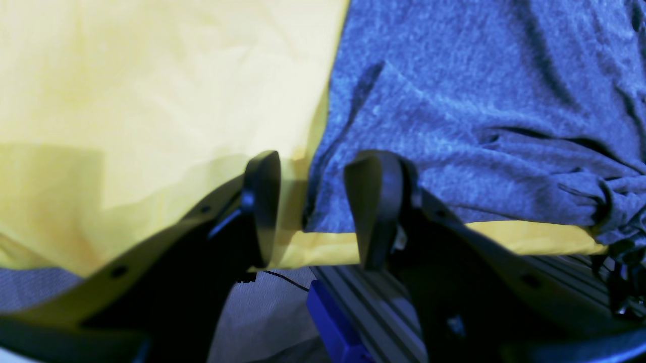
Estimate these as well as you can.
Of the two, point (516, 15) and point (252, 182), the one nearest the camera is point (252, 182).
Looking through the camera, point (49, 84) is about 4.4 inches away.
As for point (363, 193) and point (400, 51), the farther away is point (400, 51).
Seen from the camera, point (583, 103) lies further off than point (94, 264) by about 4.1 inches.
